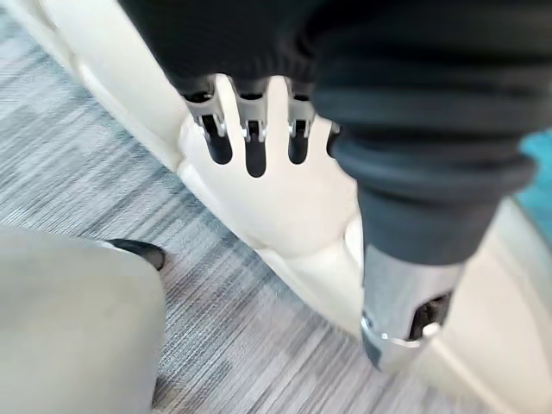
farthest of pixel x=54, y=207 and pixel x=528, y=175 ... Pixel x=54, y=207
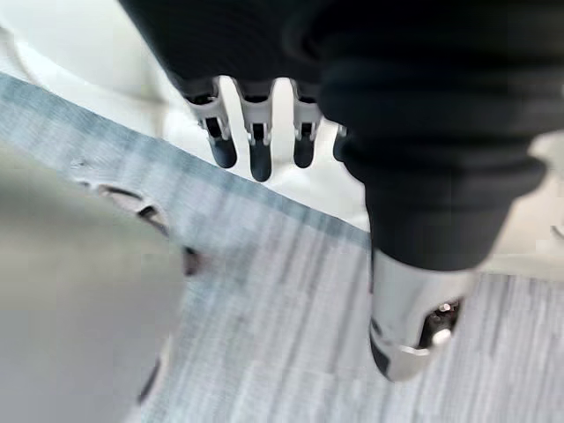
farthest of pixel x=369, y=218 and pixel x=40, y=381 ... Pixel x=40, y=381
